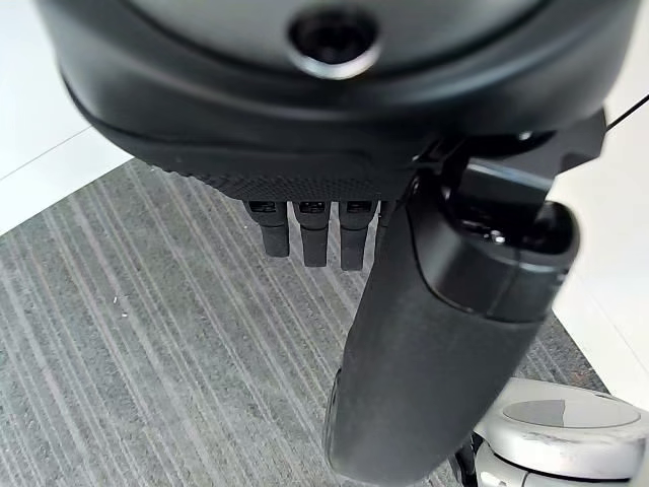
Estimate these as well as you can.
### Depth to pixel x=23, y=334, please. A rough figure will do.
19in

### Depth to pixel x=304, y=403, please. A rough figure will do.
18in

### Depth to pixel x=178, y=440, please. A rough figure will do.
18in

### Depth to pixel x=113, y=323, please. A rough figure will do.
19in

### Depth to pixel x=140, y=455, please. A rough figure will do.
18in

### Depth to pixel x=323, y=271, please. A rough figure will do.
19in

